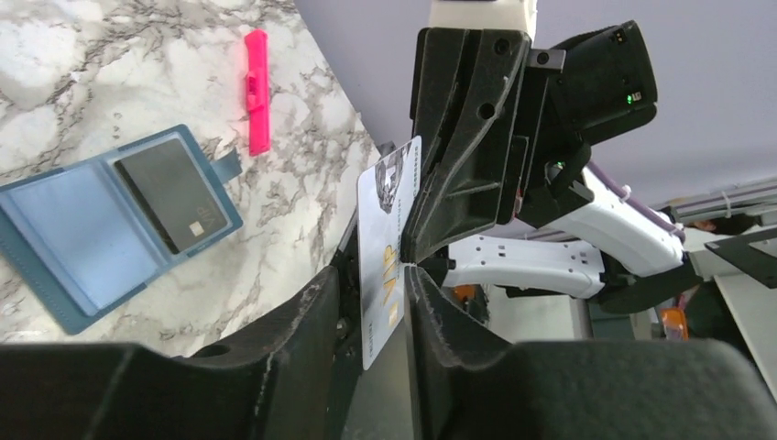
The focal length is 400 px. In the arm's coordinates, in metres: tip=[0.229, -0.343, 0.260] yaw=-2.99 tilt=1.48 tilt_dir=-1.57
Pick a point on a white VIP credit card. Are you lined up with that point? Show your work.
White VIP credit card: at (387, 190)
Where the gripper would land if it went straight down: (373, 274)
Gap right in the picture ≈ -0.014 m (measured parallel to the ground, though from here the point appears right of the landing spot)
Gap up in the picture ≈ 0.024 m
Picture right, in the arm's axes = (cos(yaw), sin(yaw)) = (cos(-2.99), sin(-2.99)) = (-0.989, -0.151)
Picture up, in the arm's axes = (-sin(yaw), cos(yaw)) = (0.151, -0.989)
Move = gap right · picture right + gap up · picture up = -0.014 · (-0.989, -0.151) + 0.024 · (0.151, -0.989) = (0.017, -0.022) m
New position = tip + move = (0.229, -0.343) + (0.017, -0.022) = (0.246, -0.365) m
Length of the move = √(0.017² + (-0.022)²) = 0.028 m
Lined up (within 0.02 m)? 0.028 ≥ 0.02, so no
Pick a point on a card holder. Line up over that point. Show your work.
Card holder: at (87, 225)
Where the gripper would land if it went straight down: (373, 274)
Gap right in the picture ≈ -0.021 m
Gap up in the picture ≈ 0.083 m
Picture right, in the arm's axes = (cos(yaw), sin(yaw)) = (cos(-2.99), sin(-2.99)) = (-0.989, -0.151)
Picture up, in the arm's axes = (-sin(yaw), cos(yaw)) = (0.151, -0.989)
Move = gap right · picture right + gap up · picture up = -0.021 · (-0.989, -0.151) + 0.083 · (0.151, -0.989) = (0.033, -0.079) m
New position = tip + move = (0.229, -0.343) + (0.033, -0.079) = (0.262, -0.422) m
Length of the move = √(0.033² + (-0.079)²) = 0.086 m
Lined up to begin with (within 0.02 m)? 0.086 ≥ 0.02, so no
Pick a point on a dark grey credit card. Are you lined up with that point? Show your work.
Dark grey credit card: at (160, 174)
Where the gripper would land if it went straight down: (373, 274)
Gap right in the picture ≈ 0.008 m (measured parallel to the ground, though from here the point appears left of the landing spot)
Gap up in the picture ≈ 0.139 m
Picture right, in the arm's axes = (cos(yaw), sin(yaw)) = (cos(-2.99), sin(-2.99)) = (-0.989, -0.151)
Picture up, in the arm's axes = (-sin(yaw), cos(yaw)) = (0.151, -0.989)
Move = gap right · picture right + gap up · picture up = 0.008 · (-0.989, -0.151) + 0.139 · (0.151, -0.989) = (0.013, -0.139) m
New position = tip + move = (0.229, -0.343) + (0.013, -0.139) = (0.242, -0.482) m
Length of the move = √(0.013² + (-0.139)²) = 0.140 m
Lined up (within 0.02 m)? 0.140 ≥ 0.02, so no
